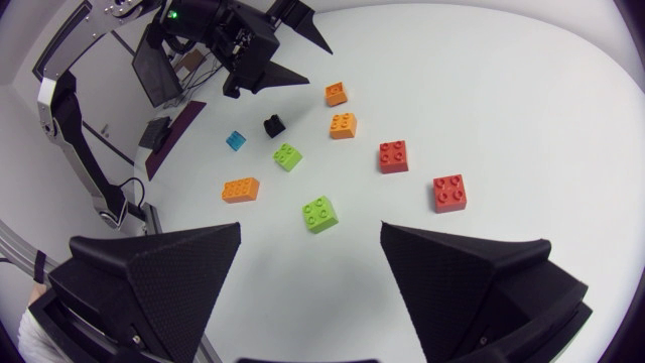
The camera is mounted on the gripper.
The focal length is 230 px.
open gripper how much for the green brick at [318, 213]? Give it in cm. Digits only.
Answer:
3.3
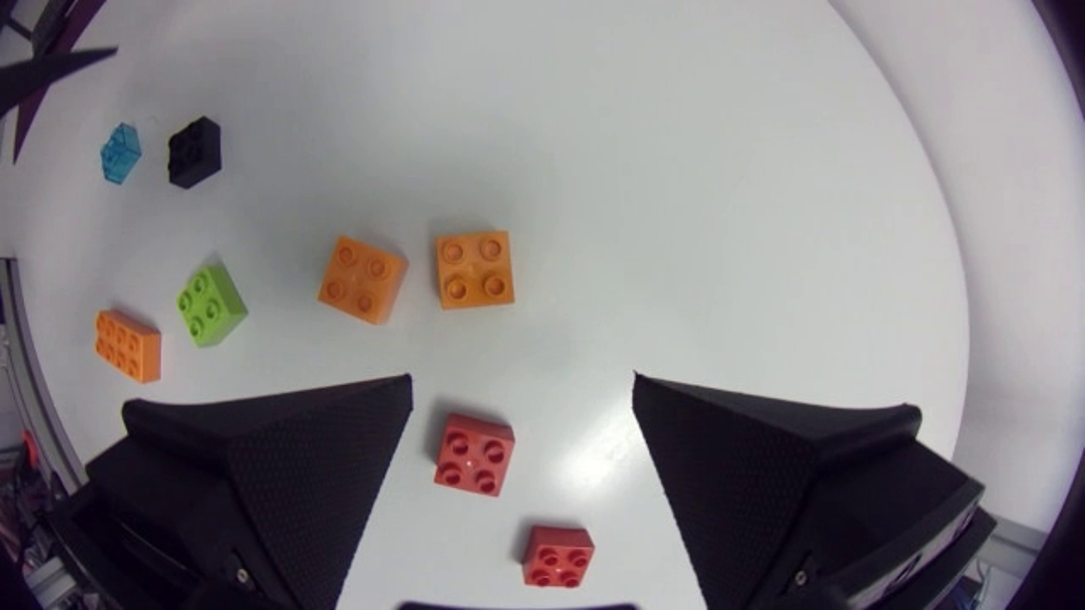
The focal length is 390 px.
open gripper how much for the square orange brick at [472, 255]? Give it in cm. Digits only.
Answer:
3.1
